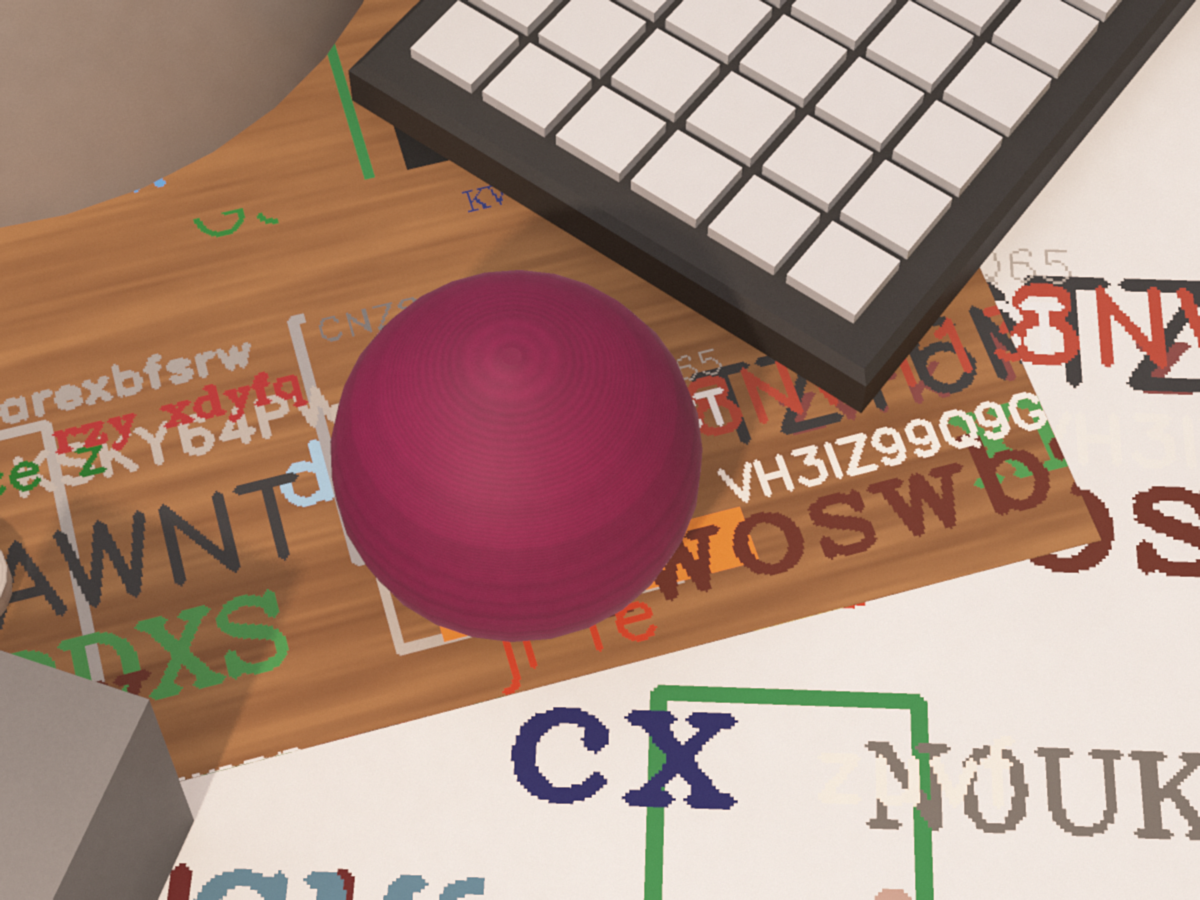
camera proximity the ball near <516, 456> vs point <1144, 213>: ball near <516, 456>
distance camera to point <185, 437> (inches): 19
point <530, 482> observed depth (inches): 16
